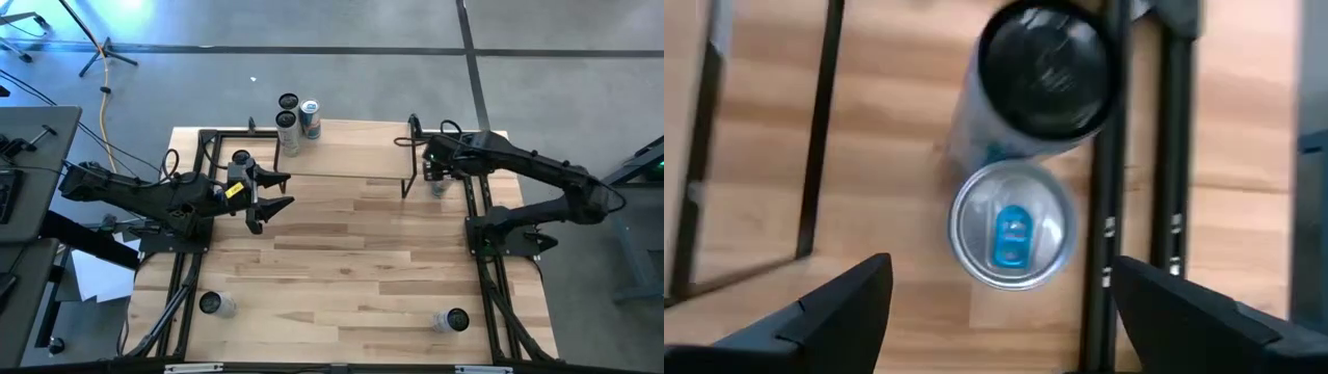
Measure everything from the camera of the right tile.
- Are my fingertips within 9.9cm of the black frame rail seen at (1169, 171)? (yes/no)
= No
